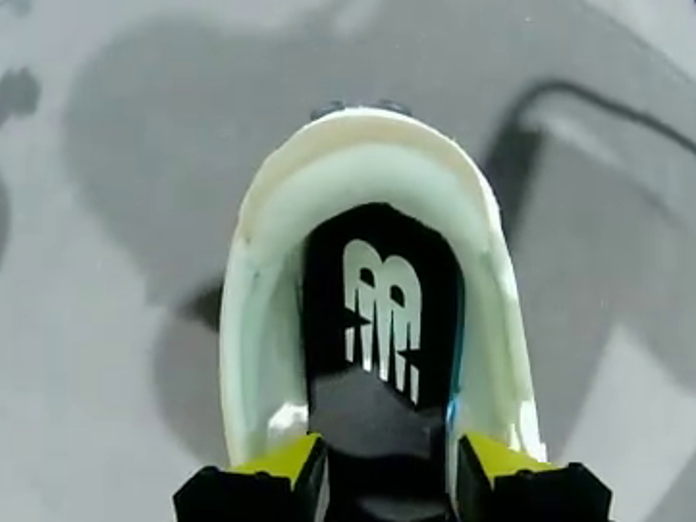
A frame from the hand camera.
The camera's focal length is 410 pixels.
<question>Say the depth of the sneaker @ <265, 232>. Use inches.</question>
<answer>4.0 inches</answer>
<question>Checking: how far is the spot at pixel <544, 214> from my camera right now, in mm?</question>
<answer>188 millimetres</answer>
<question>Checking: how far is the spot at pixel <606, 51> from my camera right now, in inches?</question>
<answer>7.3 inches</answer>
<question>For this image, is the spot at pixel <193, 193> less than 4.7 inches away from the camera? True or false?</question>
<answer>false</answer>
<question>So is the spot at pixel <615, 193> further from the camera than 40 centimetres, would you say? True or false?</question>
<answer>false</answer>
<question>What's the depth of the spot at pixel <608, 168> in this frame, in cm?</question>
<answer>18.9 centimetres</answer>
